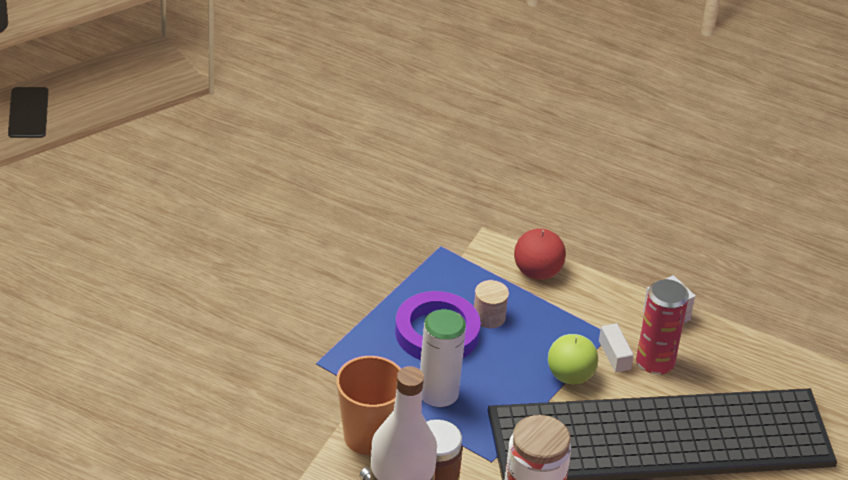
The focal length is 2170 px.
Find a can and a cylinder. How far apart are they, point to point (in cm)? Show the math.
Can: at (662, 326), depth ≈ 282.4 cm
Cylinder: at (491, 303), depth ≈ 290.1 cm
Gap in the image plane ≈ 22.2 cm
Depth gap = 290.1 - 282.4 = 7.7 cm
Total distance = √(gap in the image plane² + depth gap²) = √(22.2² + 7.7²) = 23.5 cm
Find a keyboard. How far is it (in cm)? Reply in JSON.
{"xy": [680, 434], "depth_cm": 278.8}
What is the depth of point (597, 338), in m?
2.931
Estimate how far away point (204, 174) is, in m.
4.208
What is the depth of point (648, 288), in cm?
294.5
